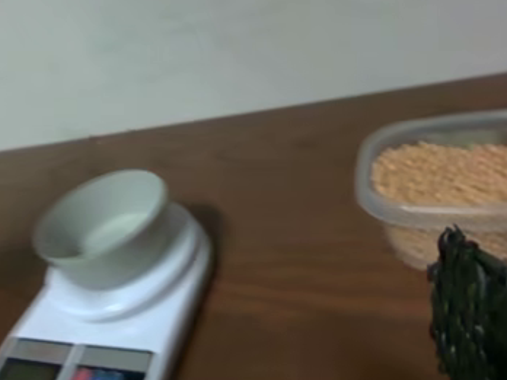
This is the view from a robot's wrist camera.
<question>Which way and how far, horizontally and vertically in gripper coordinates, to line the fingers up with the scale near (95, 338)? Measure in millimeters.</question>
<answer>It's 74 mm left and 232 mm down in the gripper's frame.</answer>
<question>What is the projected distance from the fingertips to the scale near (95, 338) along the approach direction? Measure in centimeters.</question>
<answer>19.1 cm along the approach axis.</answer>
